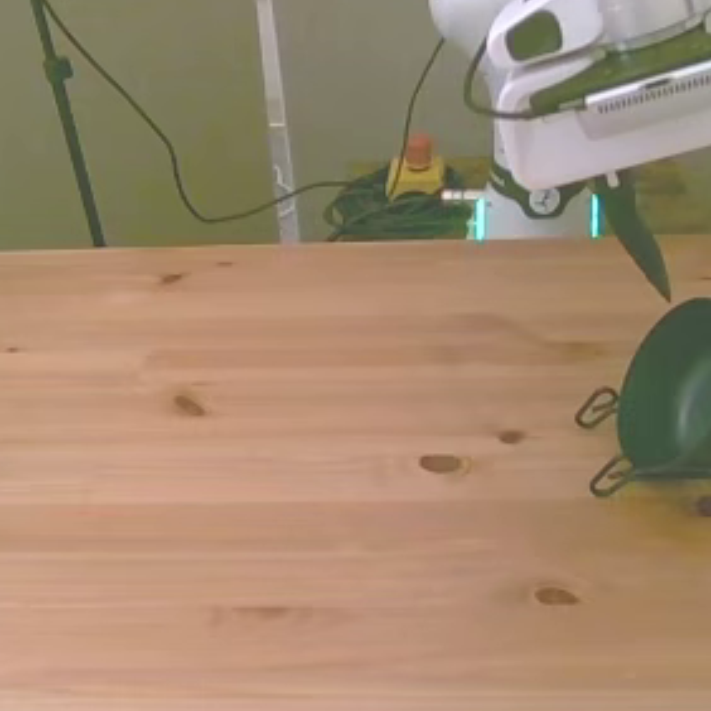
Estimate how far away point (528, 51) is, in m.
0.532
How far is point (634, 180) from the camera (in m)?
0.581
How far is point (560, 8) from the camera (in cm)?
51.3
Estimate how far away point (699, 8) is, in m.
0.502
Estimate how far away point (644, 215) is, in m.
0.591
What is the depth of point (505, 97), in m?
0.556
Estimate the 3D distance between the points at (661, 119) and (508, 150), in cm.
8.7
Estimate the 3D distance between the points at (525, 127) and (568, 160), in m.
0.032
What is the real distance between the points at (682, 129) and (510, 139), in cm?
9.5
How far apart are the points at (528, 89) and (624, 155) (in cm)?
6.8
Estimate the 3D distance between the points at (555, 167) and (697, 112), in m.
0.084
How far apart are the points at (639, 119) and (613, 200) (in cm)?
5.5
